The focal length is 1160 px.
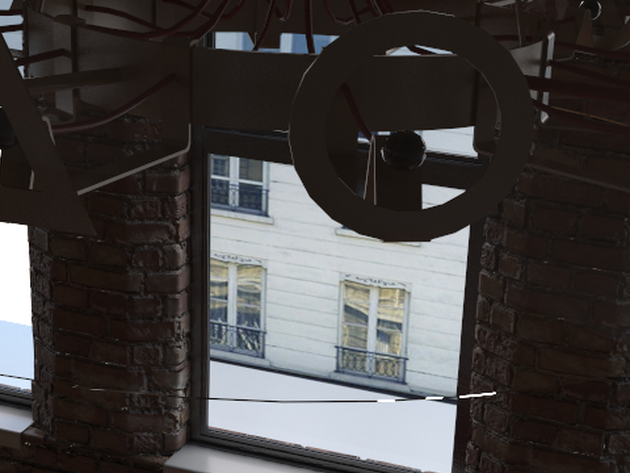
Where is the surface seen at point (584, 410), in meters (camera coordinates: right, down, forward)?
(0.74, 0.48, 3.14)

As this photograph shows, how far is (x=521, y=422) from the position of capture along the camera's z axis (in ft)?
10.5

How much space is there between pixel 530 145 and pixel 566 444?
2831 millimetres

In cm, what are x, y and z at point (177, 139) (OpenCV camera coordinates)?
(-5, -4, 47)

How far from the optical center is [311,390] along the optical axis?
0.52 meters

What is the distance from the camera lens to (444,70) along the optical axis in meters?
0.47

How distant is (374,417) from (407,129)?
316cm

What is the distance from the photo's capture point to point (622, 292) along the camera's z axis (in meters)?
0.53

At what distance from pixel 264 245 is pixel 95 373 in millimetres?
105

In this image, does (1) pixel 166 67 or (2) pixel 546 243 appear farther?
(2) pixel 546 243

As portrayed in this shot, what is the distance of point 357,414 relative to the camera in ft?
11.8

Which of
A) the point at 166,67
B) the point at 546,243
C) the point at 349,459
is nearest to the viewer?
the point at 166,67

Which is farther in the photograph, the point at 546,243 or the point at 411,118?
the point at 546,243

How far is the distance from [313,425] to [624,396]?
1.03 metres

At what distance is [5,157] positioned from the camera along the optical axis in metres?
0.49

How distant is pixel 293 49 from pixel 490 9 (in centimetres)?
8

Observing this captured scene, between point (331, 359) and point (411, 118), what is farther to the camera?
point (331, 359)

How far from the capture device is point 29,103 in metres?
0.48

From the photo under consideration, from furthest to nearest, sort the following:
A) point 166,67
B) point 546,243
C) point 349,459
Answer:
point 349,459, point 546,243, point 166,67

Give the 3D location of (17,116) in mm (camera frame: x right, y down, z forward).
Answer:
(-119, -48, 482)

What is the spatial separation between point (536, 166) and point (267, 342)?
14 centimetres

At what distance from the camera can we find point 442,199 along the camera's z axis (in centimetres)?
48

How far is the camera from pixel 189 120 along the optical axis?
1.54 ft
